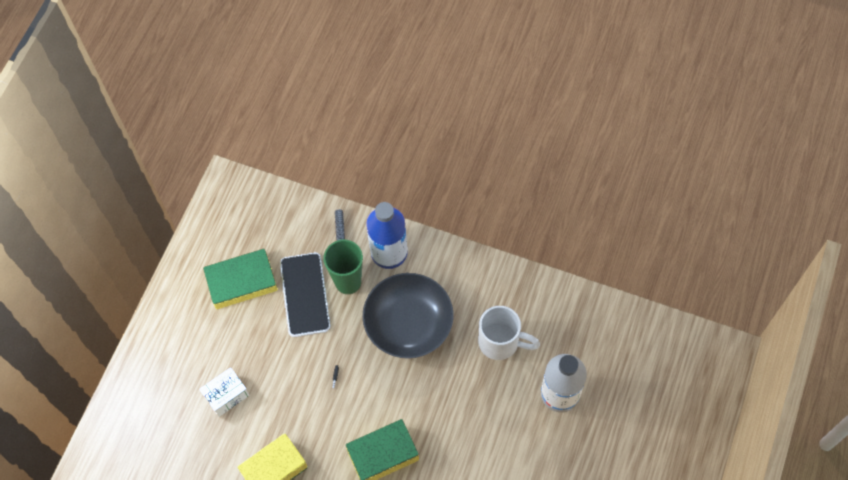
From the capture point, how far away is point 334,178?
2.880m

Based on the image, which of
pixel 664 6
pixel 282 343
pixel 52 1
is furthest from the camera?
pixel 664 6

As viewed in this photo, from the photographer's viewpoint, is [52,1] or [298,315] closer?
[52,1]

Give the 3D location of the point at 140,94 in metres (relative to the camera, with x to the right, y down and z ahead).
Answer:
(-0.698, -0.358, 2.986)

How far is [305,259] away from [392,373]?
10.14 inches

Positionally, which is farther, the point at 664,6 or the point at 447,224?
the point at 664,6

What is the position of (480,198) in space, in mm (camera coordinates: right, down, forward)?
(133, -98, 2851)

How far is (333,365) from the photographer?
2.049 m

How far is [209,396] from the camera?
1.989 metres

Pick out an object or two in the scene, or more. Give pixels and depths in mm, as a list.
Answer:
- bowl (407,315): 2079 mm

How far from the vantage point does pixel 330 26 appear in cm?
305.6

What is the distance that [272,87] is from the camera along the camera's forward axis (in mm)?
2986

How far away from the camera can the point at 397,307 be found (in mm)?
2085

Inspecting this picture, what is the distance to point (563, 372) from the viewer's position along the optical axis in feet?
6.156

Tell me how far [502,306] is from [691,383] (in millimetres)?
343

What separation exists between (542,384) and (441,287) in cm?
23.8

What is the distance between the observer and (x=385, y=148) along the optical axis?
2.910 m

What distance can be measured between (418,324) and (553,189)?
0.886 meters
